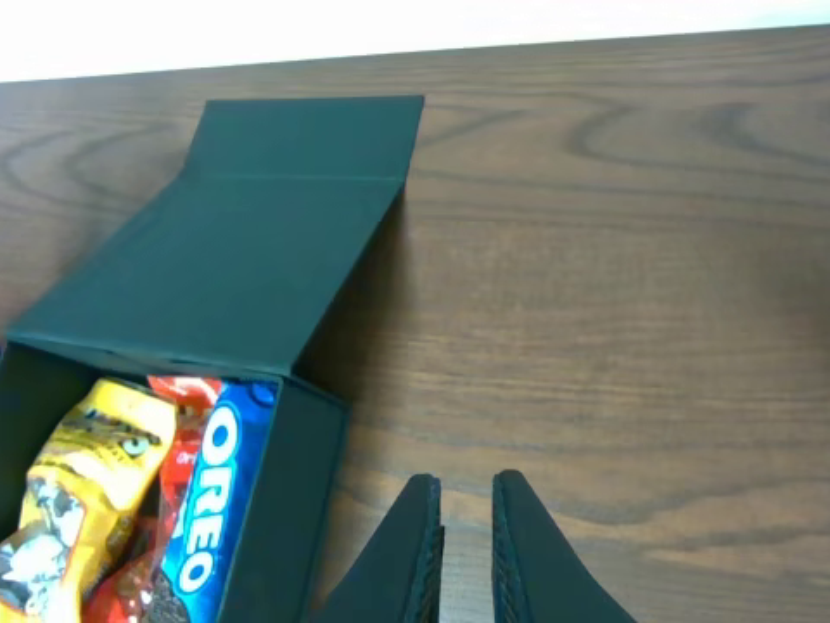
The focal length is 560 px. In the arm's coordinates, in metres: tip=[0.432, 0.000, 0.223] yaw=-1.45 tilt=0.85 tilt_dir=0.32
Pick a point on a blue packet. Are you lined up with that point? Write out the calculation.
Blue packet: pixel (189, 587)
Where the gripper would land if it went straight down: (556, 537)
Offset right in the image ≈ -0.165 m
Offset up in the image ≈ -0.023 m
Image right, in the arm's axes = (cos(yaw), sin(yaw)) = (cos(-1.45), sin(-1.45)) = (0.121, -0.993)
Image up, in the arm's axes = (-sin(yaw), cos(yaw)) = (0.993, 0.121)
Move = offset right × image right + offset up × image up = -0.165 × (0.121, -0.993) + (-0.023) × (0.993, 0.121) = (-0.043, 0.161) m
New position = tip + move = (0.432, 0.000) + (-0.043, 0.161) = (0.389, 0.161) m
Length of the move = √((-0.043)² + 0.161²) = 0.167 m
Lined up (within 0.02 m)? 0.167 ≥ 0.02, so no
